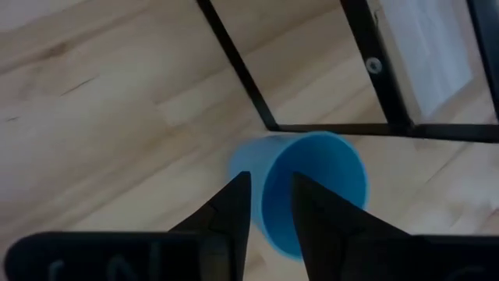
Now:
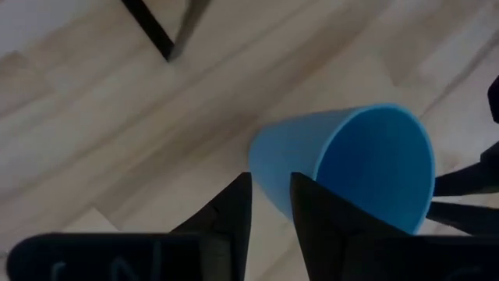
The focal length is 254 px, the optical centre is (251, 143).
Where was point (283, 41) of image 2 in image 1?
[344, 118]
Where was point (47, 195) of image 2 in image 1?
hidden
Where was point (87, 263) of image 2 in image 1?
on the gripper
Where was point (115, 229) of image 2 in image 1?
hidden
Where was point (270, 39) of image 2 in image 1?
[336, 116]
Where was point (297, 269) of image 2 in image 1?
out of view
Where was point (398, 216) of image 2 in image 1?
hidden
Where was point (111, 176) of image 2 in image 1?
hidden
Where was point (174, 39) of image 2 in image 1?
[277, 117]
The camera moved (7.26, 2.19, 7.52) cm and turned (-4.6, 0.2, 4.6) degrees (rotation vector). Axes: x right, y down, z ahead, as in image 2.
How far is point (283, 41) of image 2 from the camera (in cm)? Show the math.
Match in image 1: (344, 118)
Lens distortion: small
Without the rotation = (344, 118) rotated by (4.6, -0.2, -4.6) degrees = (341, 90)
Parallax in x = 341 − 283 = 58 px
Pixels from centre = 341 − 251 = 90 px
Depth = (focal length × move right − pixels from centre × move ahead) / parallax = (254 × 7.26 − 90 × 7.52) / 58 = (1844.04 − 676.8) / 58 = 1167.24 / 58 = 20.1 cm
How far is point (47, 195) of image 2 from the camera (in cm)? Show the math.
Match in image 1: hidden, so can't triangulate
Estimated depth ≈ 14.9 cm
